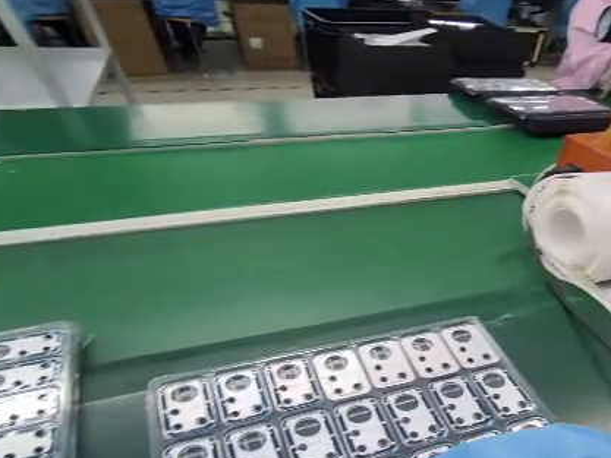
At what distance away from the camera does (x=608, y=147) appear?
0.63m

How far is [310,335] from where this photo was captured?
0.47 meters

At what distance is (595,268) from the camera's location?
47.4cm

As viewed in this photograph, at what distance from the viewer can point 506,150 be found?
107.7 cm

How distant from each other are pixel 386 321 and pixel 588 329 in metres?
0.23

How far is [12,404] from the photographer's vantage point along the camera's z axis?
0.43m

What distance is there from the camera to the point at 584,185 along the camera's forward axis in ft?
1.62

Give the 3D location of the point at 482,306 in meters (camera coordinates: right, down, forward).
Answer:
(0.200, 0.113, 0.500)

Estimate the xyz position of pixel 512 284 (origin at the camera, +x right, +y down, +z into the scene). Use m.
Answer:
(0.259, 0.086, 0.546)

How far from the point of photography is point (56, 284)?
0.85m

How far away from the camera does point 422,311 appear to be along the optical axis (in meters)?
0.51

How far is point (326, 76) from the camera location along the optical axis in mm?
2303

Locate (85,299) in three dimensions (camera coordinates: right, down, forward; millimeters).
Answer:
(-327, 155, 830)
